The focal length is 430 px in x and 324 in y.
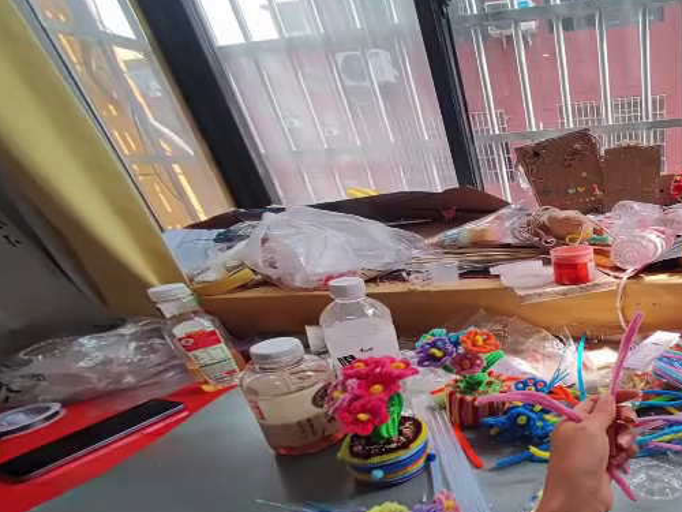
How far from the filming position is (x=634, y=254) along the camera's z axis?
0.509m

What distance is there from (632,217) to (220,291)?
29.00 inches

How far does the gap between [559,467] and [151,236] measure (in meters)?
0.840

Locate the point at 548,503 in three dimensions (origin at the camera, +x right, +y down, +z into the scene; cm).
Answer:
(10.1, 18.8, 21.1)

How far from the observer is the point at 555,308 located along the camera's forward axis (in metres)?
0.607

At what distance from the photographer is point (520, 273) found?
1.989 feet

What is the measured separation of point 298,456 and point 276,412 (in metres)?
0.092

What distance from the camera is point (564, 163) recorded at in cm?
107.5

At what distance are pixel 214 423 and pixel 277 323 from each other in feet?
1.164

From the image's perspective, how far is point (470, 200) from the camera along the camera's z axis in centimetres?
102.9

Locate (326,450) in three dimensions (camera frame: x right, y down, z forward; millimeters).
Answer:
(-21, 274, 506)

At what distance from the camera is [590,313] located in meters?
0.586

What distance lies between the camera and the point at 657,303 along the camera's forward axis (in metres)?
0.491

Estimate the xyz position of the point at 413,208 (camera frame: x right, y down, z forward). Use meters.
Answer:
(0.154, -0.154, 1.107)

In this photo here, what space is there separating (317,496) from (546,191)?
1.018 meters

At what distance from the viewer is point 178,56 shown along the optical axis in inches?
60.80

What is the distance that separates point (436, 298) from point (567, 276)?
224mm

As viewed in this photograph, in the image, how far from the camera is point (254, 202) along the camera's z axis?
1704 millimetres
